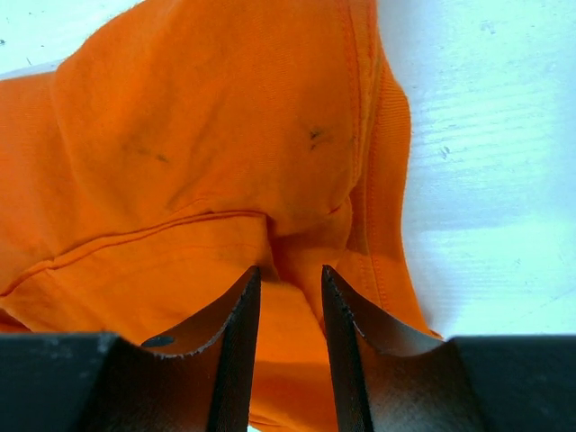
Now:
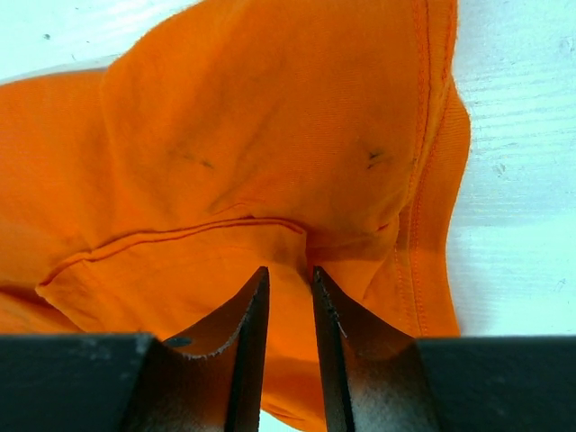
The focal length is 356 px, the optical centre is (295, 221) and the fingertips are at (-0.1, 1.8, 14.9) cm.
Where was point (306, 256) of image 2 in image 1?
[270, 249]
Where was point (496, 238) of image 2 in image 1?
[450, 221]
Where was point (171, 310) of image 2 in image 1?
[139, 317]
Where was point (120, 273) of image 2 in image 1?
[84, 280]
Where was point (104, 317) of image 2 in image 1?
[70, 328]
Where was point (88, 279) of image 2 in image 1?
[52, 289]
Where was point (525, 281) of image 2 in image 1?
[483, 264]
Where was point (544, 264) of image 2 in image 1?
[499, 245]
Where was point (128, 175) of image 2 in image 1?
[84, 172]
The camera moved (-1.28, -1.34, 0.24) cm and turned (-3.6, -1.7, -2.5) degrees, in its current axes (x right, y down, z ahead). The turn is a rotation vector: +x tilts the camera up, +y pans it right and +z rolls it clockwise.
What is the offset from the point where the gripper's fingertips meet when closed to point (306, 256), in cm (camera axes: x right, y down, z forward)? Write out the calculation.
Same point in image 1: (270, 249)
Lens distortion: small
Without the rotation = (270, 249) rotated by (3.6, 1.7, 2.5) degrees = (280, 226)
Disparity in y = 226 - 256 = -30 px
Pixels from centre = 226 - 221 = 5 px
Depth = (focal length × move down - pixels from centre × move ahead) / disparity = (356 × (-1.34) - 5 × 0.24) / (-30) = (-477.04 - 1.2) / (-30) = -478.24 / (-30) = 15.9 cm
Right of the camera = (x - centre x) × depth / focal length = (306 - 295) × 15.9 / 356 = 0.5 cm
Down from the camera = (y - centre y) × depth / focal length = (256 - 221) × 15.9 / 356 = 1.6 cm
Offset = (right, down, depth) - fingertips = (0.5, 1.6, 15.9) - (-0.1, 1.8, 14.9) = (0.6, -0.2, 1.0) cm
Between the fingers? maybe
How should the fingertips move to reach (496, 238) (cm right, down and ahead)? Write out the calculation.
Same point in image 1: (450, 221)
Lens distortion: small
Without the rotation = (450, 221) rotated by (3.6, 1.7, 2.5) degrees = (463, 206)
Disparity in x = 463 - 496 = -33 px
Pixels from centre = 463 - 295 = 168 px
Depth = (focal length × move right - pixels from centre × move ahead) / disparity = (356 × (-1.28) - 168 × 0.24) / (-33) = (-455.68 - 40.32) / (-33) = -496 / (-33) = 15.0 cm
Right of the camera = (x - centre x) × depth / focal length = (496 - 295) × 15.0 / 356 = 8.5 cm
Down from the camera = (y - centre y) × depth / focal length = (238 - 221) × 15.0 / 356 = 0.7 cm
Offset = (right, down, depth) - fingertips = (8.5, 0.7, 15.0) - (-0.1, 1.8, 14.9) = (8.6, -1.1, 0.1) cm
Between the fingers? no
